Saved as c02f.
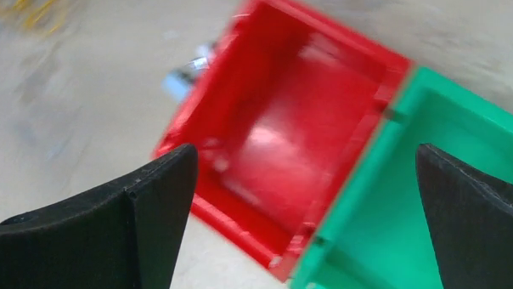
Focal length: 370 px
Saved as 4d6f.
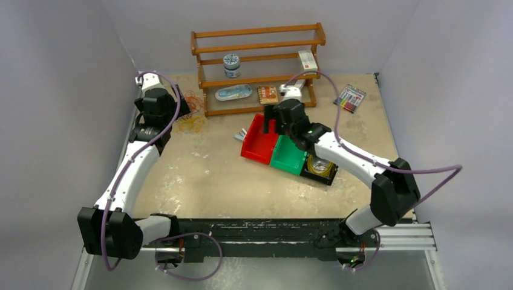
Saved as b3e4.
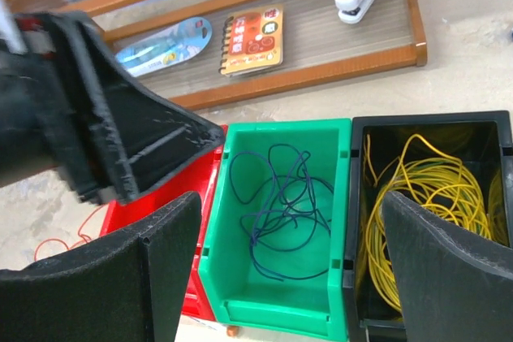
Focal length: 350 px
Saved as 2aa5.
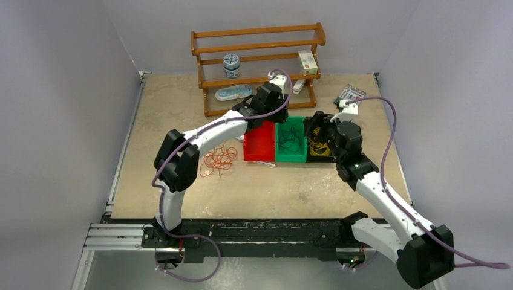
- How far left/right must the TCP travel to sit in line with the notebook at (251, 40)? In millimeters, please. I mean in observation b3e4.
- left 54 mm
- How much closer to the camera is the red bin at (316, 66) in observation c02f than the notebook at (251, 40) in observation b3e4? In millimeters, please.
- 141 mm
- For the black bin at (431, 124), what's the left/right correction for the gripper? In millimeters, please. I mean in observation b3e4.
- right 111 mm
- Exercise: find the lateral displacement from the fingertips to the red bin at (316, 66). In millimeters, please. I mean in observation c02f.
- right 7 mm
